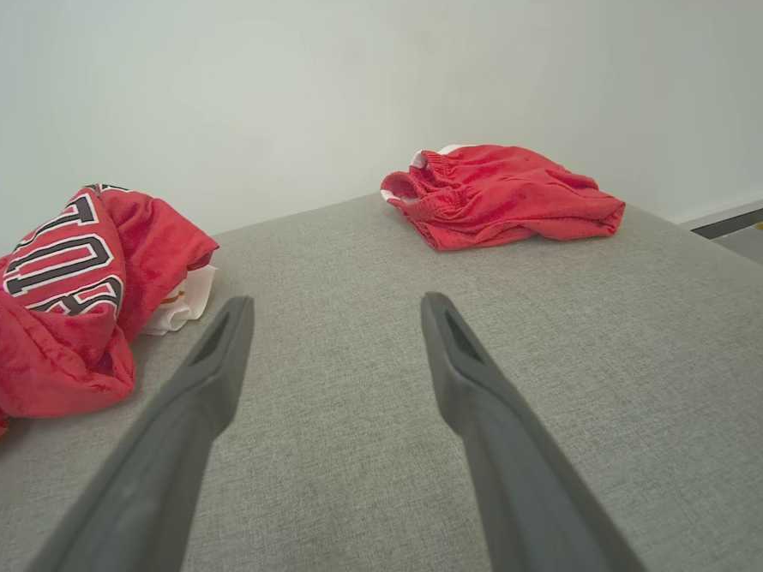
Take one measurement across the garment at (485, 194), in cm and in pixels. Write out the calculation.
True size ≈ 17.4 cm
Edges: (389, 203), (596, 185)
Size in pixels = √((596 - 389)² + (203 - 185)²) = 208 px
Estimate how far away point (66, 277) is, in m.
0.25
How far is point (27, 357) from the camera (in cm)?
21.9
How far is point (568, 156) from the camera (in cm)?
68.1
